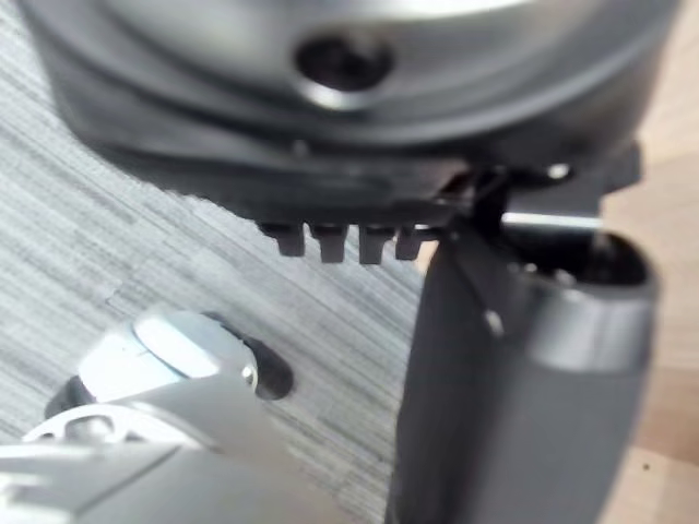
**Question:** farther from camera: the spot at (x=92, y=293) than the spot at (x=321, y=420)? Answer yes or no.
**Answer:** No.

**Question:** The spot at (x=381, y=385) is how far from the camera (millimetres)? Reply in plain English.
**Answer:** Roughly 621 mm from the viewpoint.

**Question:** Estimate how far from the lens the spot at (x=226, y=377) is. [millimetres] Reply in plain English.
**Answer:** The depth is 198 mm.

